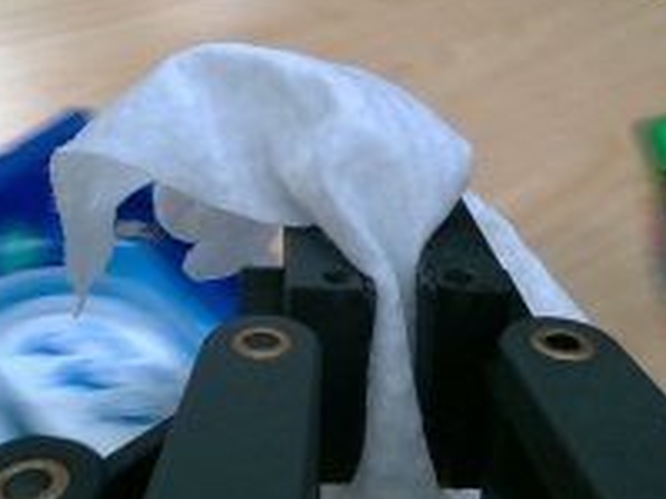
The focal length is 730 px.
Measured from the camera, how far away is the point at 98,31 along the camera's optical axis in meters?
0.355

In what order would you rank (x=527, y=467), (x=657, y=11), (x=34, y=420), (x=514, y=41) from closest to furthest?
1. (x=527, y=467)
2. (x=34, y=420)
3. (x=514, y=41)
4. (x=657, y=11)

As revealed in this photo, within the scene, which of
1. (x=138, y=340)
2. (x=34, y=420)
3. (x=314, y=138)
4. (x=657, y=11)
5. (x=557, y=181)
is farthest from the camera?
(x=657, y=11)

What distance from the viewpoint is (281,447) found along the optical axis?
0.060 m

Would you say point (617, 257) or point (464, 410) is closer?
point (464, 410)

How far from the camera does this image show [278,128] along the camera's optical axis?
0.329 feet

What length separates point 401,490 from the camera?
87mm

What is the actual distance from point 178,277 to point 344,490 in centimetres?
13.8

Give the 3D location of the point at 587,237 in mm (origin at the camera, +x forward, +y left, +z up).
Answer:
(296, -102, 5)

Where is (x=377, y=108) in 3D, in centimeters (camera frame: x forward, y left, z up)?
(10.0, -0.6, 2.0)

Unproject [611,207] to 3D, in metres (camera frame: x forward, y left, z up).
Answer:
(0.313, -0.117, 0.018)

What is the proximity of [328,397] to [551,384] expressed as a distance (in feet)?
0.085

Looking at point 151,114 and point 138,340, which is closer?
point 151,114

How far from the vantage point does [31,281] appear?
0.188 metres

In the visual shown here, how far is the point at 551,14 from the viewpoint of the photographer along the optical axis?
1.452 ft

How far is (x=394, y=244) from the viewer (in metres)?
0.094

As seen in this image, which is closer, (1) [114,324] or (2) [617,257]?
(1) [114,324]

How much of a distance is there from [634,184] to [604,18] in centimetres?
17.2

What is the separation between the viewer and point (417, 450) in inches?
3.39

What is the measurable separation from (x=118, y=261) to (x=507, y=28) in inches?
11.84

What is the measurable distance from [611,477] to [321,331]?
1.36 inches

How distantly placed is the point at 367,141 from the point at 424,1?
367 mm

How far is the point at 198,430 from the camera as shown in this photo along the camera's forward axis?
61mm
